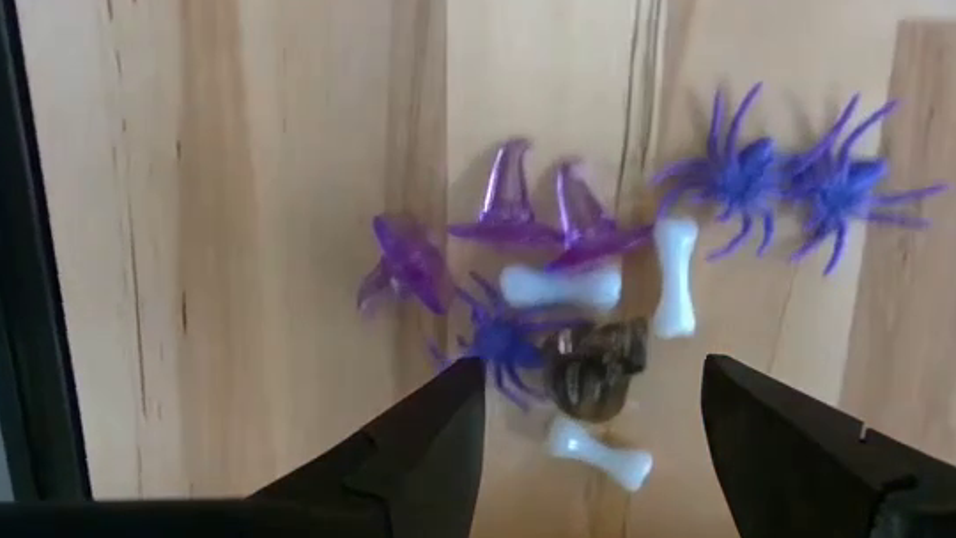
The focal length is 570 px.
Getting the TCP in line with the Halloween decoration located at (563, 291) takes 0.7 cm to the left and 1.1 cm up.
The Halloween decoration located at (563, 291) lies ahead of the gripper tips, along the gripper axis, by 1.7 cm.
